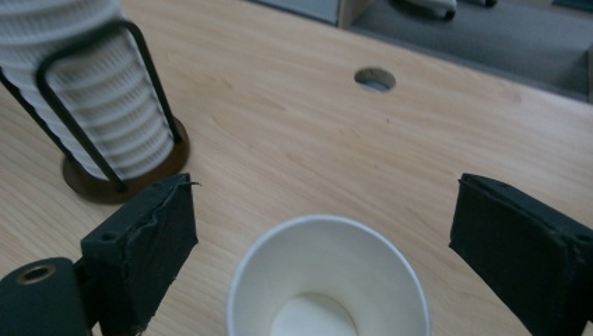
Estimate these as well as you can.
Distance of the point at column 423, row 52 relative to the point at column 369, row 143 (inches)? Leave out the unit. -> 53.7
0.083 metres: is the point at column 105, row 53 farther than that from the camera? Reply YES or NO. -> YES
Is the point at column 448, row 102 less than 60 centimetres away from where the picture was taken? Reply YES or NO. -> YES
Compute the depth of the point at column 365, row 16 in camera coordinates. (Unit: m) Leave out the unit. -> 1.644
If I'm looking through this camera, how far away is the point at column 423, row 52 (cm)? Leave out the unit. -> 143.1
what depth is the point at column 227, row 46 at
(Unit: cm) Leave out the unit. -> 39.4
